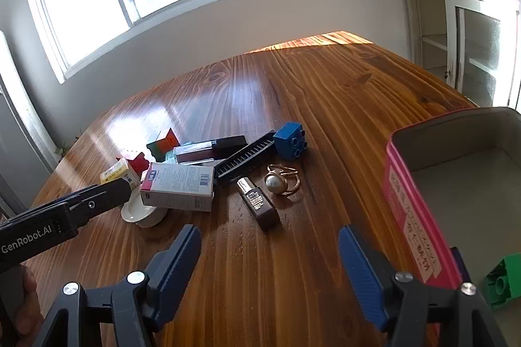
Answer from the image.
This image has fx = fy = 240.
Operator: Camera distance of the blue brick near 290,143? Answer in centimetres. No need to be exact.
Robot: About 26 centimetres
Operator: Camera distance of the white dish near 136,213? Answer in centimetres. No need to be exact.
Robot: About 25 centimetres
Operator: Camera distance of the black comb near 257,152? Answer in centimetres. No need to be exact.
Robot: About 28 centimetres
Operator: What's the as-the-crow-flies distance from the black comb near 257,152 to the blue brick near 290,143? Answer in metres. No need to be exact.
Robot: About 0.04 metres
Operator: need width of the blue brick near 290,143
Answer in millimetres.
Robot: About 36 millimetres
